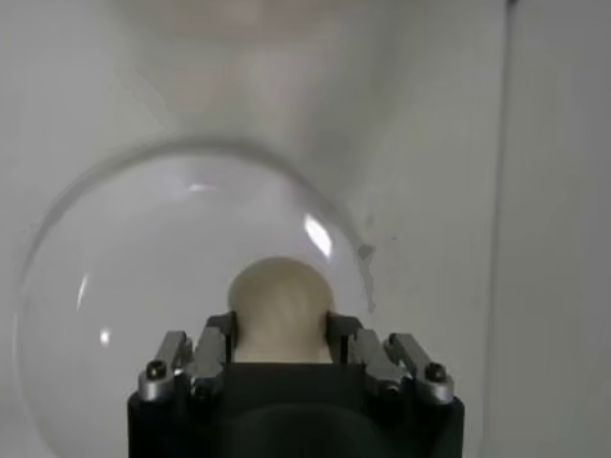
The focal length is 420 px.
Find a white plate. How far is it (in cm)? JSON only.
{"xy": [186, 209], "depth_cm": 39.1}
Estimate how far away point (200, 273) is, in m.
0.40
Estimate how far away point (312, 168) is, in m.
0.43
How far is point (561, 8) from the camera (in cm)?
40.9
